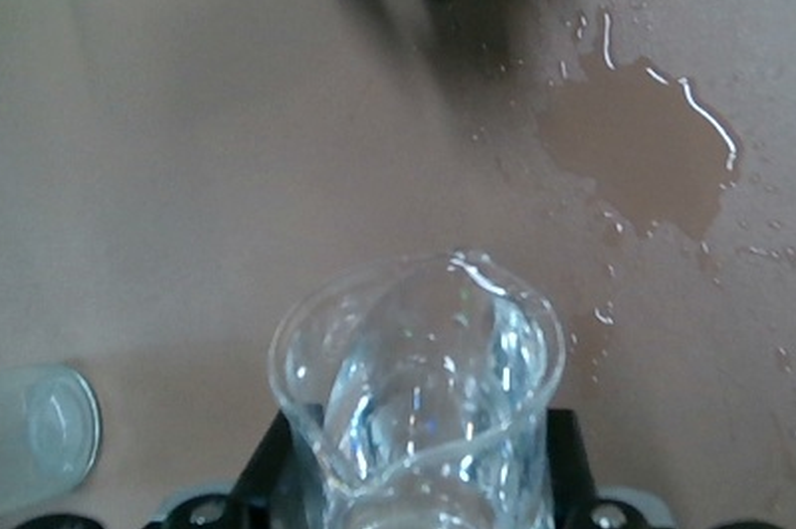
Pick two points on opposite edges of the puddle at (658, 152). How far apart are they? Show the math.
Physical span ≈ 7.9 cm
Endpoints: (571, 80), (720, 203)
Span in the image = √((720 - 571)² + (203 - 80)²) = 193 px
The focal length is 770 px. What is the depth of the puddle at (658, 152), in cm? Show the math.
Depth = focal length · physical span / span in the image = 770 · 7.9 / 193 = 31.5 cm
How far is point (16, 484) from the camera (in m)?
0.380
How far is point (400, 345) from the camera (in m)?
0.169
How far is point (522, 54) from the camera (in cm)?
33.4
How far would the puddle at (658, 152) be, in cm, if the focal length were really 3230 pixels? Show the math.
Depth = focal length · physical span / span in the image = 3230 · 7.9 / 193 = 132.2 cm
